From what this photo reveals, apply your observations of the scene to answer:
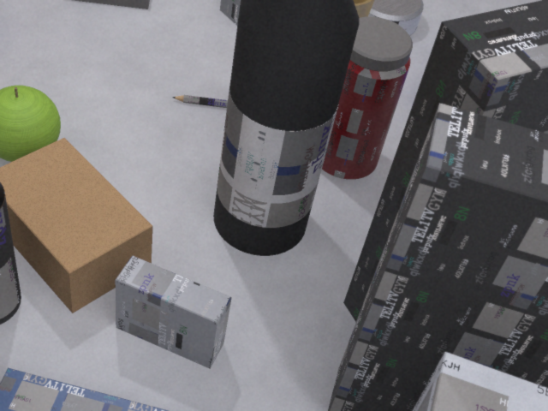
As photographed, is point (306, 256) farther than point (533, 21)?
Yes

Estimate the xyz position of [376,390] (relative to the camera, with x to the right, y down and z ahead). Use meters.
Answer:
(0.073, 0.132, 0.581)

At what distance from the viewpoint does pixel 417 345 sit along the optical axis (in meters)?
0.53

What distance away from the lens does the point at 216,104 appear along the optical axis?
0.86m

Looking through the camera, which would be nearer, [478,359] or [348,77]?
[478,359]

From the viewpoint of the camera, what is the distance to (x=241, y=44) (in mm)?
595

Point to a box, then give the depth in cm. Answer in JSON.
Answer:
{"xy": [171, 311], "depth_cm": 61.8}

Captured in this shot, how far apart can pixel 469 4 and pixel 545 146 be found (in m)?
0.67

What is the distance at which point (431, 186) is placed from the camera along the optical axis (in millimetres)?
430

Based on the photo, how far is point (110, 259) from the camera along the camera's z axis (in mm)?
659

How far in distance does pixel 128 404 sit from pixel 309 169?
0.23 meters

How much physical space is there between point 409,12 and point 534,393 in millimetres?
611

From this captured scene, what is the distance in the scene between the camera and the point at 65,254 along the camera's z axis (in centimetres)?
64.0

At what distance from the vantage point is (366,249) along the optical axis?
2.145ft

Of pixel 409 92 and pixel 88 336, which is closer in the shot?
pixel 88 336

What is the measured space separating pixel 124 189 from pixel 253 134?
186mm

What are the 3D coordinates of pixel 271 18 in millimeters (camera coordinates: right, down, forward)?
(-1, -129, 564)

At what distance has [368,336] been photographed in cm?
53.7
